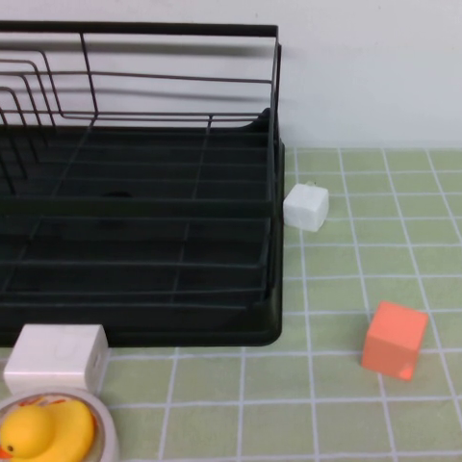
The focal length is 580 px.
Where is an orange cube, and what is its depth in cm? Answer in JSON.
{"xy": [396, 332], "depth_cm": 38.9}
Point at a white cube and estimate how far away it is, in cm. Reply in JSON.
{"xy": [306, 204], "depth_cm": 51.6}
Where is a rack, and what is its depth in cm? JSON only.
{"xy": [141, 172], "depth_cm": 53.2}
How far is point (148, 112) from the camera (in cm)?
64.0
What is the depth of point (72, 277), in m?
0.44
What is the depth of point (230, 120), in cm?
63.6
